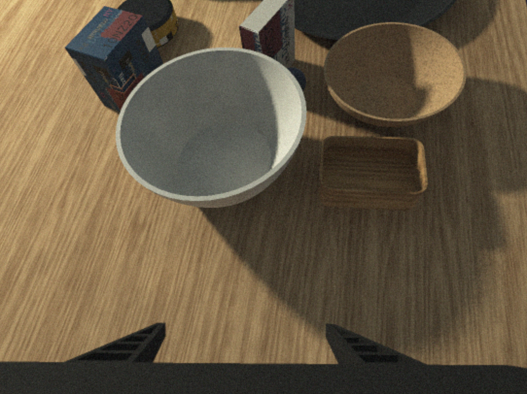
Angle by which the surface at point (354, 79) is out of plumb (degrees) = 49 degrees
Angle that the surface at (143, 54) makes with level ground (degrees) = 90 degrees
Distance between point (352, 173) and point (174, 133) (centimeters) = 19.8 cm
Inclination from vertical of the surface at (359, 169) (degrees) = 90 degrees
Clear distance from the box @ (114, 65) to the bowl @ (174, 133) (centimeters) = 4.3 cm
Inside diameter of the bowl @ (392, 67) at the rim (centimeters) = 13.4 cm
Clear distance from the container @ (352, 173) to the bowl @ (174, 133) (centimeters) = 2.8 cm
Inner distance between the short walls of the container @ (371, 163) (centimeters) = 9.1 cm
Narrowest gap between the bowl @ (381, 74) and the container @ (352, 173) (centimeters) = 1.2 cm
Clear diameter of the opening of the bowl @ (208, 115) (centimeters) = 16.9 cm
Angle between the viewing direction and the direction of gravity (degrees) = 28 degrees
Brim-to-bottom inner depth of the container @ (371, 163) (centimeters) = 3.4 cm
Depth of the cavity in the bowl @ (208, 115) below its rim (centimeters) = 7.6 cm
